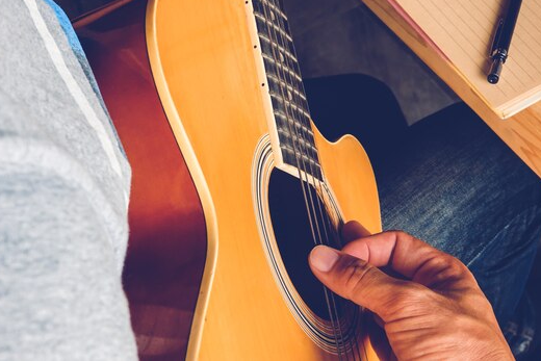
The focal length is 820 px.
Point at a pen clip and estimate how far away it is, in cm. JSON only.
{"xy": [496, 36], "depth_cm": 75.5}
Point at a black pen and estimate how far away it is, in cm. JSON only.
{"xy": [511, 16], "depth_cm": 75.7}
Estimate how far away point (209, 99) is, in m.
0.70
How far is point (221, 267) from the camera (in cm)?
67.2
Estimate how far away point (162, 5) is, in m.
0.68
